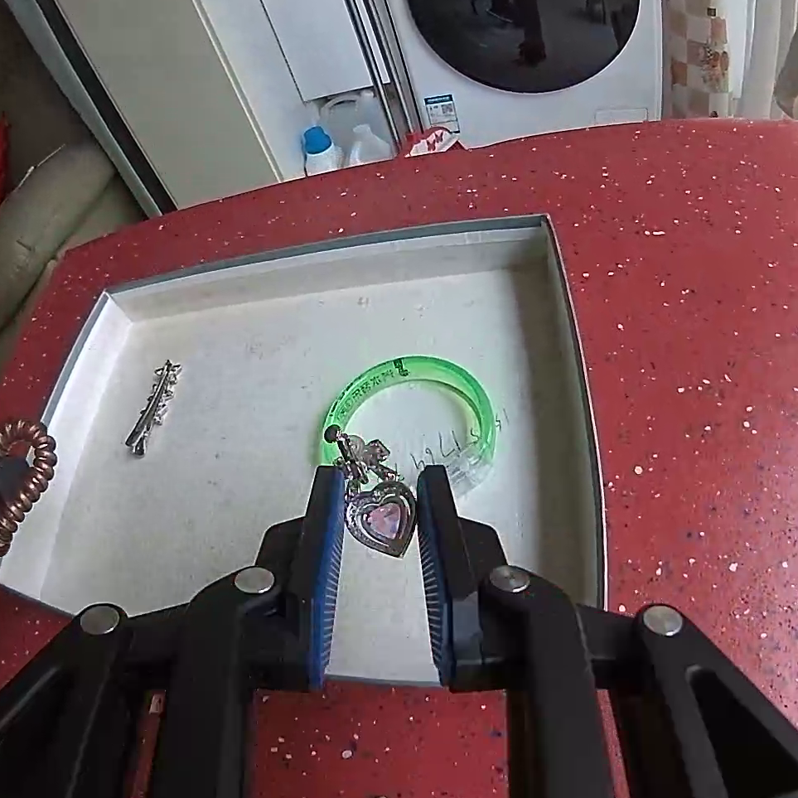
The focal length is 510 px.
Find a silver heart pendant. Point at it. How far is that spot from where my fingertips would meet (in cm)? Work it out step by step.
Where the fingertips would meet: pixel (380, 496), depth ~ 12.9 cm
Silver heart pendant: pixel (379, 516), depth ~ 12.0 cm
Forward = object depth - fingertip depth = 12.0 - 12.9 = -0.9 cm
Right of the fingertips ~ 0.0 cm
Down from the fingertips ~ 0.3 cm
Straight-line distance = sqrt(forward**2 + right**2 + down**2) = sqrt((-0.9)**2 + 0.0**2 + 0.3**2) = 0.9 cm
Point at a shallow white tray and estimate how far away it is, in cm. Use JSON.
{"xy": [268, 337], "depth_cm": 29.1}
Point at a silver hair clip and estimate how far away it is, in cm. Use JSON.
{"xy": [166, 374], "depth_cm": 29.0}
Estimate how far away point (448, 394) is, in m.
0.233
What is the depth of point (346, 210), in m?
0.353
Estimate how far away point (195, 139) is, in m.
0.895
